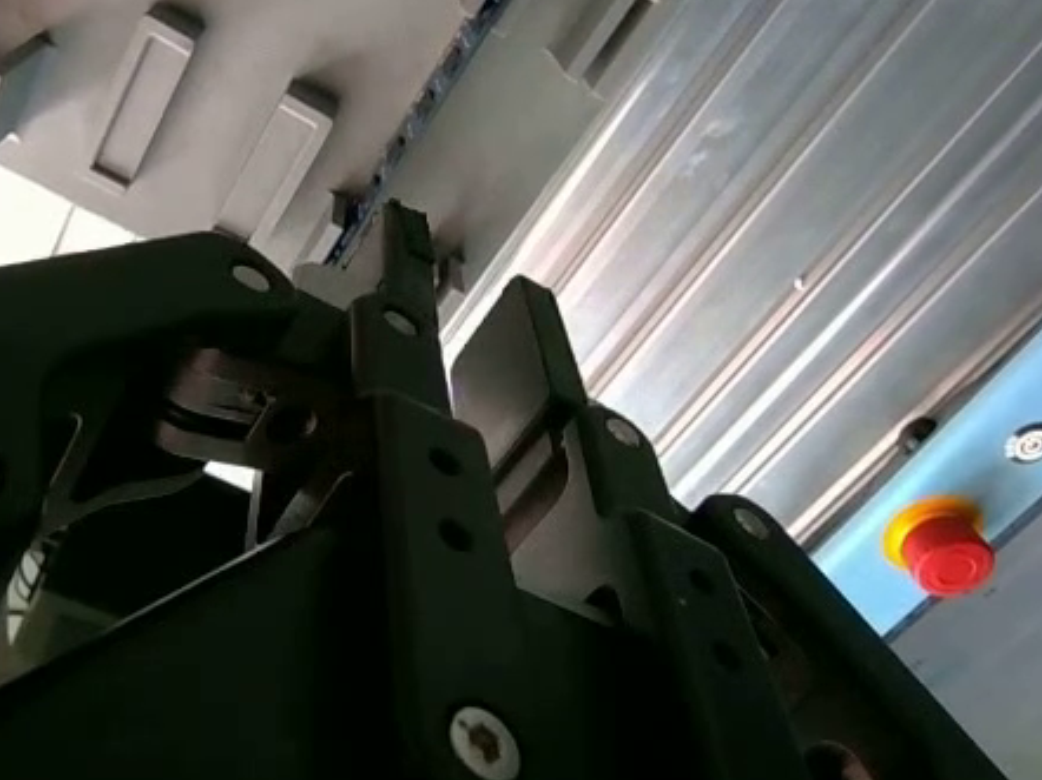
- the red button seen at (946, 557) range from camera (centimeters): 34
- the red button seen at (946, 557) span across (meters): 0.03
